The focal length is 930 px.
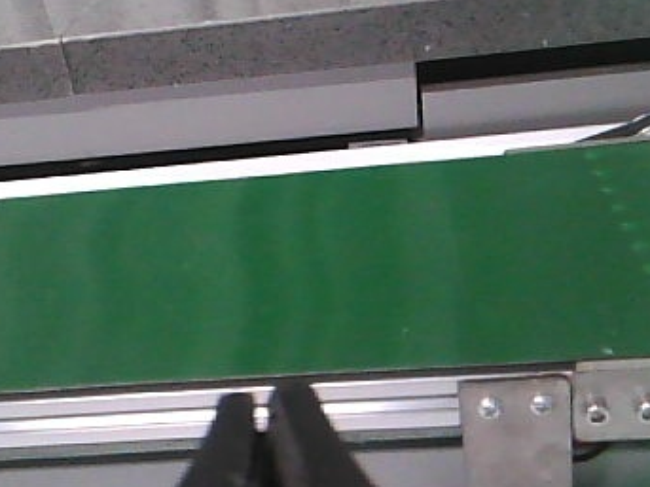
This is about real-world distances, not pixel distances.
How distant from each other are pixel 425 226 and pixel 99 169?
0.334 m

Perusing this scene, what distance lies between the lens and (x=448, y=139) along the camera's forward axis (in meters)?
0.624

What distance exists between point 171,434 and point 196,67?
325mm

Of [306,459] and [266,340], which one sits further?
[266,340]

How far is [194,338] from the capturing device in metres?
0.330

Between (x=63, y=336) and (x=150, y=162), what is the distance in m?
0.314

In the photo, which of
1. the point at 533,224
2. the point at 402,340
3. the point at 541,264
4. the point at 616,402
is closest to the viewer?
the point at 616,402

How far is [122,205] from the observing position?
0.425m

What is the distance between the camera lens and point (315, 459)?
0.308ft

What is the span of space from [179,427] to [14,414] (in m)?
0.057

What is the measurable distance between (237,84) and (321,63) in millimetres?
58

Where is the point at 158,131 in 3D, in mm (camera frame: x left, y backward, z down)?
(113, -624, -76)

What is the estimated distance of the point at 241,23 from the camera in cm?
57.2

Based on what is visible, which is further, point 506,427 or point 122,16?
point 122,16

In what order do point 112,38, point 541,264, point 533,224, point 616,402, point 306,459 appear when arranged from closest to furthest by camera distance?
point 306,459 → point 616,402 → point 541,264 → point 533,224 → point 112,38

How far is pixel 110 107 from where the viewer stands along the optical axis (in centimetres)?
61.2

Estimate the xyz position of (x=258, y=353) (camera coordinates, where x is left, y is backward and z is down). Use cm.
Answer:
(2.3, -31.9, 3.7)

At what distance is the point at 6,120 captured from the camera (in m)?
0.618

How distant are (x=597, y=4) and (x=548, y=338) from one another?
0.315 meters

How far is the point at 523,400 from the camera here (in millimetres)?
299

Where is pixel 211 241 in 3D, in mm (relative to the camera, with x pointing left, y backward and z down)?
(48, -388, -1)

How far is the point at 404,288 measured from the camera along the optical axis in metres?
0.342

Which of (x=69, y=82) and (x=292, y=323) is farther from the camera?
(x=69, y=82)
